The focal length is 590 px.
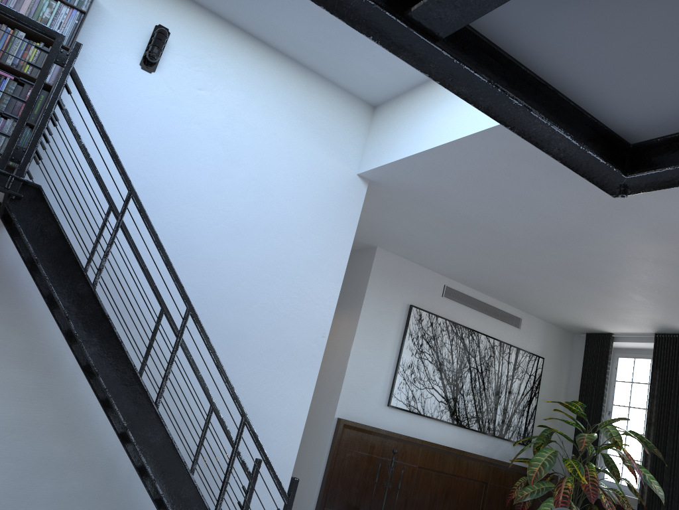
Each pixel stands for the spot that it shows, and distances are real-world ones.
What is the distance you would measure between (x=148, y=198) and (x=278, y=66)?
1.61m

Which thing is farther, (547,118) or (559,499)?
(559,499)

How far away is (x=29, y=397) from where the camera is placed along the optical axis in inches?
148

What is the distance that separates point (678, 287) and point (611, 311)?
1511 mm

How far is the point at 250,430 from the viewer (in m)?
3.60

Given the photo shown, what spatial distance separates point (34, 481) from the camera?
146 inches

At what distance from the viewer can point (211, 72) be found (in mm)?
4664

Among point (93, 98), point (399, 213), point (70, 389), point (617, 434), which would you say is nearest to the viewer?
point (70, 389)

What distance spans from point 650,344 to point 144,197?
7059 mm

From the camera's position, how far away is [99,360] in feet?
10.5

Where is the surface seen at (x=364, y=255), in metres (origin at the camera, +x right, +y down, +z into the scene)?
(0.32, 0.30, 7.50)

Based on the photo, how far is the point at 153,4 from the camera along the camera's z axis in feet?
14.7

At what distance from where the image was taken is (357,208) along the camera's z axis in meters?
5.26

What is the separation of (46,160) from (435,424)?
559 cm

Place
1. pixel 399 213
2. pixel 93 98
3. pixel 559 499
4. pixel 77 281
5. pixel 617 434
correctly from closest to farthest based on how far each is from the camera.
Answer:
pixel 77 281 < pixel 93 98 < pixel 399 213 < pixel 559 499 < pixel 617 434

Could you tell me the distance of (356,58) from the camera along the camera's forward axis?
4818mm

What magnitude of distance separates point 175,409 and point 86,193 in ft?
5.41

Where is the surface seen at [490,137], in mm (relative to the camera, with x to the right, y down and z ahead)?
(1043, -646, 4061)

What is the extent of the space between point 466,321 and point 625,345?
250 cm

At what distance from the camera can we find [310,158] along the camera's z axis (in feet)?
16.6

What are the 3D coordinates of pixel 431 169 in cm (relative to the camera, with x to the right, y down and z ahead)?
(75, -50, 480)

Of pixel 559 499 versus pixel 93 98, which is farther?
pixel 559 499

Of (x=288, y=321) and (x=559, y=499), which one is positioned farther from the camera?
(x=559, y=499)
